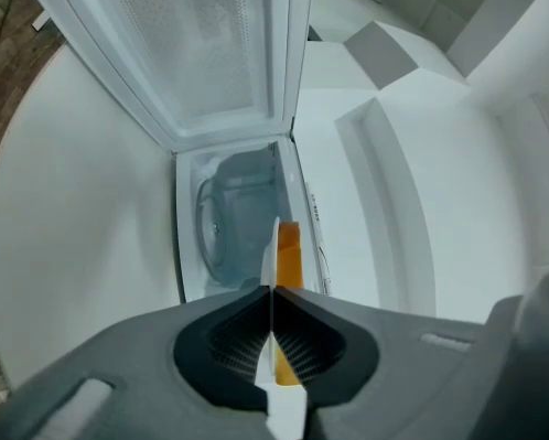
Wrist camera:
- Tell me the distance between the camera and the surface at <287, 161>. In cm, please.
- Roughly 29.4 cm from the viewpoint.
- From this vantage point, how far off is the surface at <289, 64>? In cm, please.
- The depth is 15.4 cm.
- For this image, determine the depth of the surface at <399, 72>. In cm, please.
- Its depth is about 43.0 cm.
